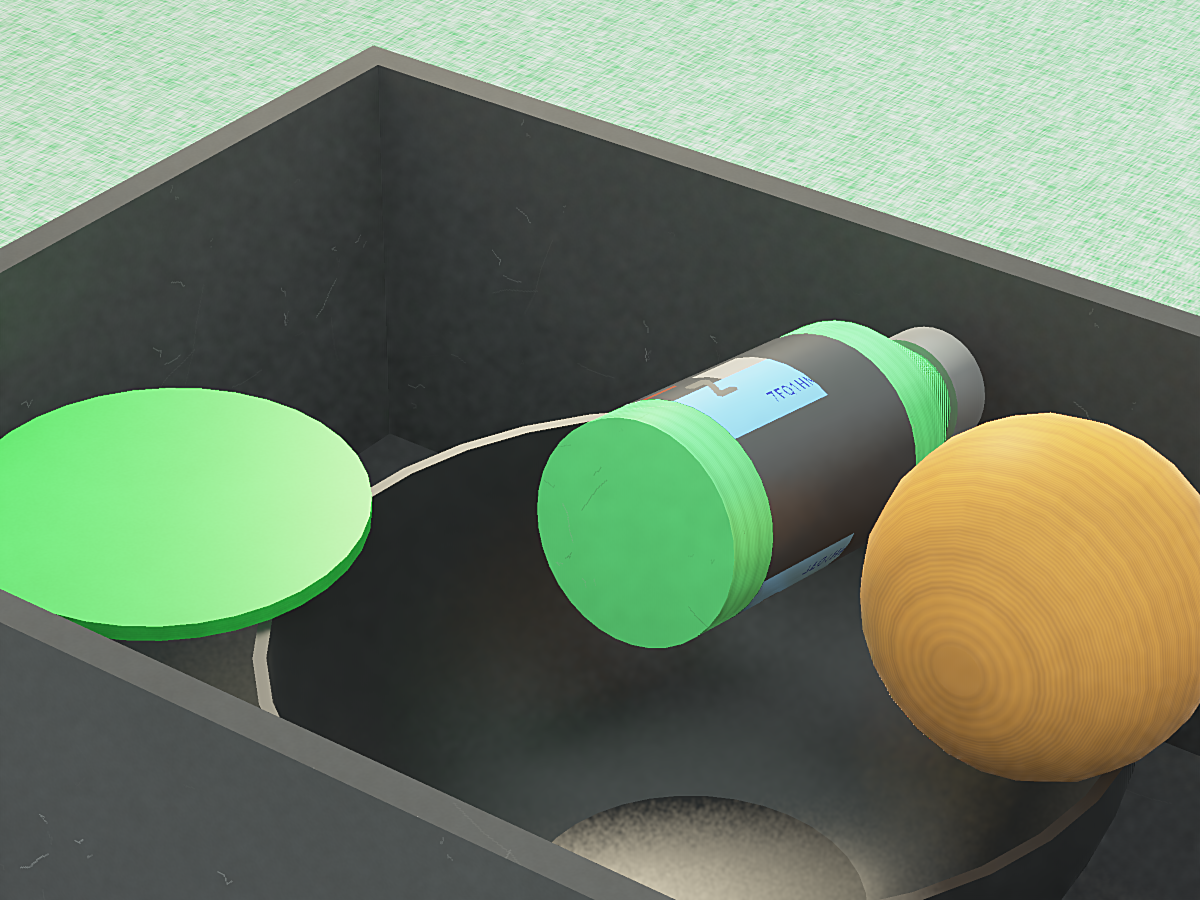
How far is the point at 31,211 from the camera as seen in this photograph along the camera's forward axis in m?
2.73

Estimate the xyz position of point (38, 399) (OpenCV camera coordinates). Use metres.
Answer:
(-0.140, -0.013, 0.855)

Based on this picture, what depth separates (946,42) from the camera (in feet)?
9.86

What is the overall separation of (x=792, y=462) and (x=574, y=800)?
0.438 ft

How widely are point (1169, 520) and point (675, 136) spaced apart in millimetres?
2173

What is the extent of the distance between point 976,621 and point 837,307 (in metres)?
0.19

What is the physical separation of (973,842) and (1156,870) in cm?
4.9

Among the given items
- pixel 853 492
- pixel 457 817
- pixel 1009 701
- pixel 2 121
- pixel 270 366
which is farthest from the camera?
pixel 2 121

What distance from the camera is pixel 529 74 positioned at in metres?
2.95

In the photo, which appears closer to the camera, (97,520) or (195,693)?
(195,693)

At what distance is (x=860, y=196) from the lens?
275.8 centimetres

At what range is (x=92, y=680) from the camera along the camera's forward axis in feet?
2.27

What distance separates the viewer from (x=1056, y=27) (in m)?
3.03

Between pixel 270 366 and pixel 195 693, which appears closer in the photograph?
pixel 195 693

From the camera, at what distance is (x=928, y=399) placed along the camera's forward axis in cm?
78.4

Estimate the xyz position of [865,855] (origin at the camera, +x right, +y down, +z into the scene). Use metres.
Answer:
(0.063, 0.097, 0.817)

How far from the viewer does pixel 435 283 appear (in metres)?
0.95
